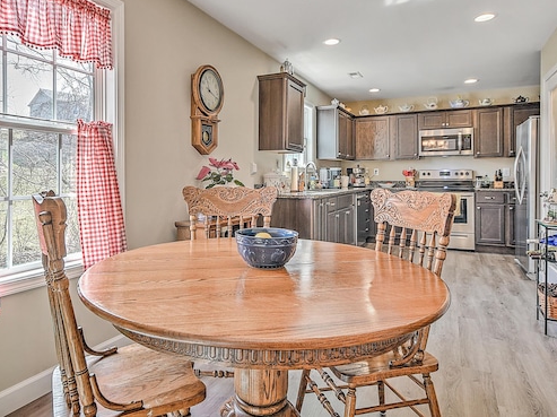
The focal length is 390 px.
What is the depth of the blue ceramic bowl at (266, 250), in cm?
133.6
